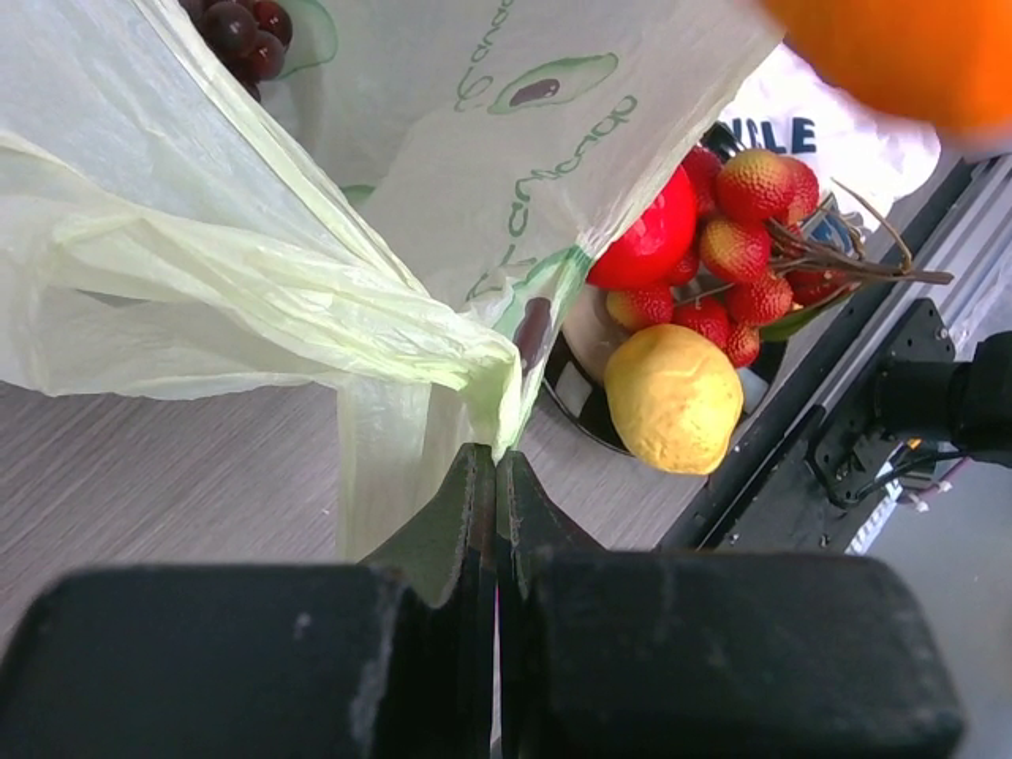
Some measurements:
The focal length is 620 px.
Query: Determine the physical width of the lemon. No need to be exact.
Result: I'd estimate 0.07 m.
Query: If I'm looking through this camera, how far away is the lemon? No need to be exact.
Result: Its depth is about 0.31 m.
